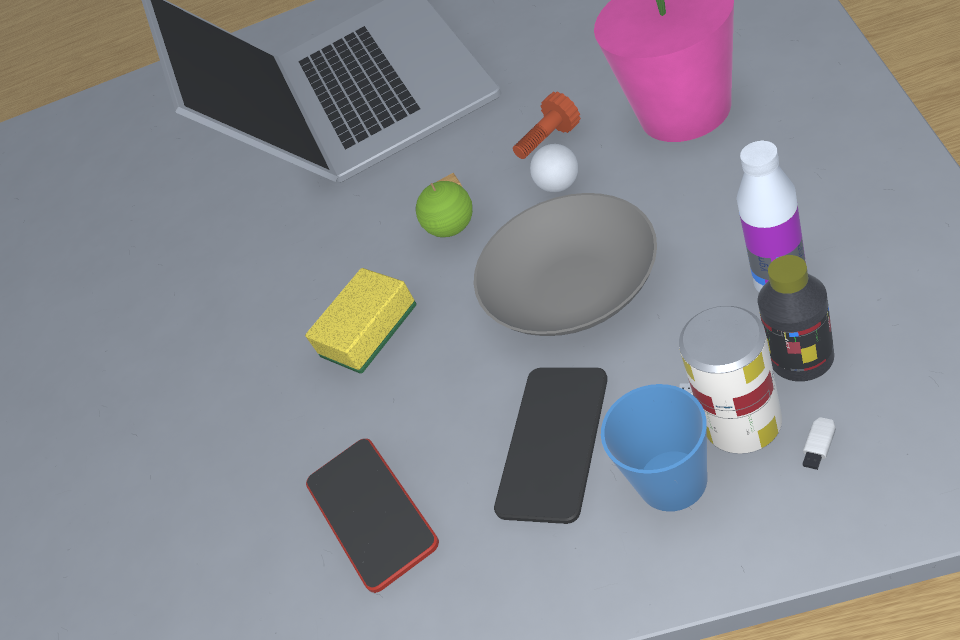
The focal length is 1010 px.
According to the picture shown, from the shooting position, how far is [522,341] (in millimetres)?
1010

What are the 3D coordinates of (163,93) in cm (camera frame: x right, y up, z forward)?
(-49.8, 35.7, 159.4)

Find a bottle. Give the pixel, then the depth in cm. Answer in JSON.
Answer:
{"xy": [796, 320], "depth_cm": 81.6}

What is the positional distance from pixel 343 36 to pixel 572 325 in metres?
0.723

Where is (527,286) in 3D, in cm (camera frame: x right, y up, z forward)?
(4.9, 3.5, 105.1)

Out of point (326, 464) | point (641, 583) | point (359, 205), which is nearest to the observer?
point (641, 583)

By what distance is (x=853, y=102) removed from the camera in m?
1.073

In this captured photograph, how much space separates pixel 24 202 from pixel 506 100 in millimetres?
761

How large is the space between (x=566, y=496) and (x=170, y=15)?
0.903 meters

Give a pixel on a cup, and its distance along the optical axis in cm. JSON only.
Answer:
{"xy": [659, 442], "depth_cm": 86.1}

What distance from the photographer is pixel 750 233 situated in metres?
0.890

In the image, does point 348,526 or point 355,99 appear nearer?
point 348,526

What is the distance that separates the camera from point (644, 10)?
3.525ft

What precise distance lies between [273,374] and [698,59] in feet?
1.821

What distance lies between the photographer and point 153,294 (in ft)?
4.145

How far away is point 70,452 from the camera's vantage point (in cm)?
112.6

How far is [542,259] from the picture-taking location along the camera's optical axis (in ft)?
3.505

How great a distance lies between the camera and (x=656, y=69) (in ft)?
3.385
